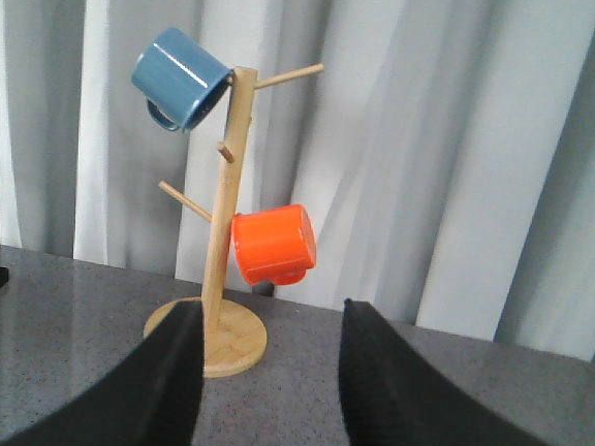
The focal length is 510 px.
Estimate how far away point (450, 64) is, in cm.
55.2
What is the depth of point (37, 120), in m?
0.63
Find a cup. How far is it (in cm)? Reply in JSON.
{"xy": [182, 80], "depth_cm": 44.6}
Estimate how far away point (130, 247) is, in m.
0.69
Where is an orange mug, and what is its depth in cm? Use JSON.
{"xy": [273, 242], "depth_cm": 47.6}
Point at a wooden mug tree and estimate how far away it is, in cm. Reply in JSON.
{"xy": [248, 335], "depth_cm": 55.1}
